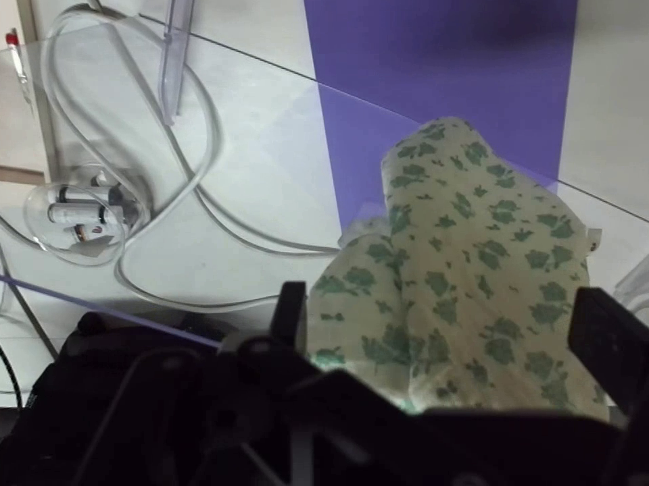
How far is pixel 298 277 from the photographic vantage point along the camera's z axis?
2.306 ft

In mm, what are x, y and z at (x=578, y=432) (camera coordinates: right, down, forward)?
(47, 35, 89)

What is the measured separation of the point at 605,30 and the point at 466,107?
5.87 inches

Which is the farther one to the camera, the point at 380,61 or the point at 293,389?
the point at 380,61

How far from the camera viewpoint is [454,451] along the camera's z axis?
73 mm

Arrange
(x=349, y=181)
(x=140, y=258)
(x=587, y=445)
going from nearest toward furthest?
1. (x=587, y=445)
2. (x=349, y=181)
3. (x=140, y=258)

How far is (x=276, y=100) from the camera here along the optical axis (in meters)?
0.563

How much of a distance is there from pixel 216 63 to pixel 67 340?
0.504 metres

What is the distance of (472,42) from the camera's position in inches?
19.75

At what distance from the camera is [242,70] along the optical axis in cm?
55.0

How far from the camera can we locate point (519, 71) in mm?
511

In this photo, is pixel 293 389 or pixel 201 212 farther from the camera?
pixel 201 212

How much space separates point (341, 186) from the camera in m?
0.614

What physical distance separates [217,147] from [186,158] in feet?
0.143

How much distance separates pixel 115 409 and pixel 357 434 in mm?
46

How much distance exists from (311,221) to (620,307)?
0.524 meters

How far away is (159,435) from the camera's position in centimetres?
8.8

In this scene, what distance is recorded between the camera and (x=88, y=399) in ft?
2.325

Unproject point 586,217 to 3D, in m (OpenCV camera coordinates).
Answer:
(0.321, -0.032, 0.592)

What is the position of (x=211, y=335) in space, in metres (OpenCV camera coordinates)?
(-0.172, 0.142, 0.772)

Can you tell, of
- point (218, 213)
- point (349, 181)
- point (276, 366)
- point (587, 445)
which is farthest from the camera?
point (218, 213)

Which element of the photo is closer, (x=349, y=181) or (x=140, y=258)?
(x=349, y=181)

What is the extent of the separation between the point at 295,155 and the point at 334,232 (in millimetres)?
116
